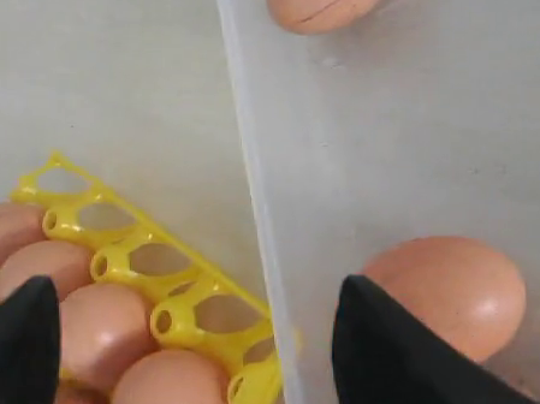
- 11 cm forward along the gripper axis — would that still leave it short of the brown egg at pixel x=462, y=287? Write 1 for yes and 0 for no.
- 0
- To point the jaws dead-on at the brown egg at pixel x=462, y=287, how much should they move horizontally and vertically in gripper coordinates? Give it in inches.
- right: 3.2 in / down: 1.1 in
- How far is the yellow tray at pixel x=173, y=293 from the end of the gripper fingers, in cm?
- 14.7 cm
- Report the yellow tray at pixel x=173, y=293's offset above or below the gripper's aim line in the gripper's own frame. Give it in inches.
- down: 3.0 in
